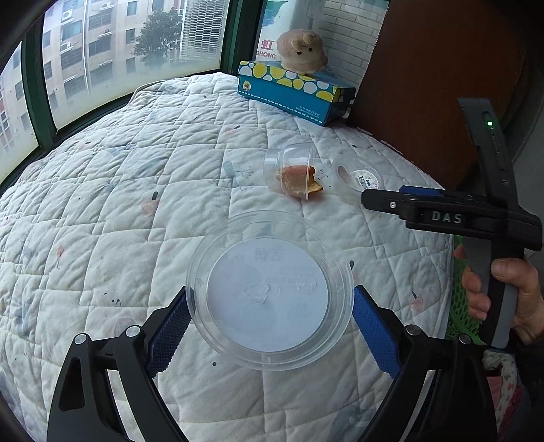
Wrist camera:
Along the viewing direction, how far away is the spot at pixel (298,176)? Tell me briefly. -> 22.7 cm from the camera.
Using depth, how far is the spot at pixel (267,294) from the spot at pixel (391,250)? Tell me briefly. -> 17.1 cm or so.
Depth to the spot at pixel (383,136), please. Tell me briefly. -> Close to 38.2 cm.
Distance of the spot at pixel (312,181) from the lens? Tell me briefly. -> I'd say 23.6 cm.
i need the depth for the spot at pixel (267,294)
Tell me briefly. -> About 11.2 cm.
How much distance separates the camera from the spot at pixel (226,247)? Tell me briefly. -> Roughly 12.1 cm from the viewpoint.
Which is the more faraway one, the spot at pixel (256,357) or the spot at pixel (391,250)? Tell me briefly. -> The spot at pixel (391,250), I'd say.
